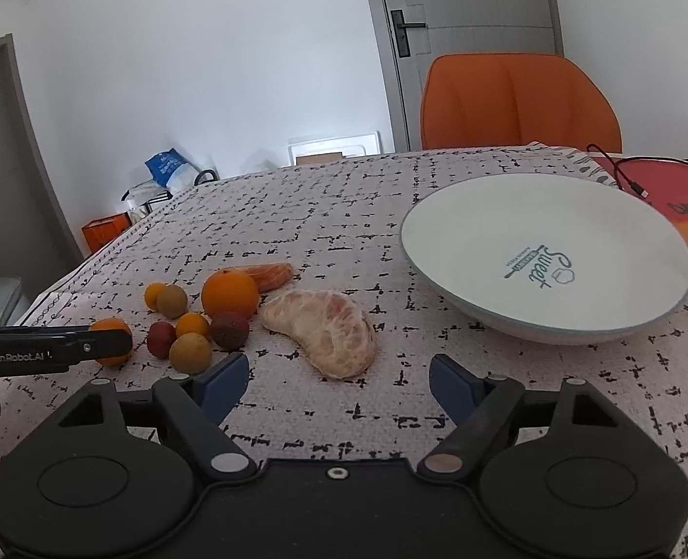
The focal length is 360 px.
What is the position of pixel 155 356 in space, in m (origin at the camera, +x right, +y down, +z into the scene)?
(-0.133, 0.055, 0.228)

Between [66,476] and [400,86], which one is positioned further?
[400,86]

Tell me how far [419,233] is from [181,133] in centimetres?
201.0

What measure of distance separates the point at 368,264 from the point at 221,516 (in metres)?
0.24

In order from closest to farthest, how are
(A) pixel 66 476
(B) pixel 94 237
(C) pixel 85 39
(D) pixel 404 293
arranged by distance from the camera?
(A) pixel 66 476 < (D) pixel 404 293 < (C) pixel 85 39 < (B) pixel 94 237

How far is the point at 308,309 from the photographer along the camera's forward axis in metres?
0.22

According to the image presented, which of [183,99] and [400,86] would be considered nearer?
[400,86]

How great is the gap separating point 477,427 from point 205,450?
0.179ft

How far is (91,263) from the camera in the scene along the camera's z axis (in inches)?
16.20

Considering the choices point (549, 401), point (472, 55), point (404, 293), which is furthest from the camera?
point (472, 55)

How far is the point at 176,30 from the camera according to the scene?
1.45 meters

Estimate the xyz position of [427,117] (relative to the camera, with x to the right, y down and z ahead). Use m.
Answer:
(0.164, -0.317, 0.651)

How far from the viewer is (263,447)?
158mm

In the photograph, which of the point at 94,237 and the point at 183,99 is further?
the point at 94,237

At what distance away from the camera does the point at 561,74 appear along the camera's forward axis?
0.62 metres

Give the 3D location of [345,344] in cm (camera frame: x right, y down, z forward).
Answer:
(0.1, 3.4, 19.0)

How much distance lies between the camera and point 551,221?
10.18 inches

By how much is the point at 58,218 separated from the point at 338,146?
83.34 inches

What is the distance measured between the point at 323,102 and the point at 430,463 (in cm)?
178.7

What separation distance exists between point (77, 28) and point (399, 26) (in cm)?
201.9

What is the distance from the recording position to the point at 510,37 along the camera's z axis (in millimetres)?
1241

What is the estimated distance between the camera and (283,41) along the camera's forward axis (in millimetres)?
1453

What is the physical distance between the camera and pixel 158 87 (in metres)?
1.66
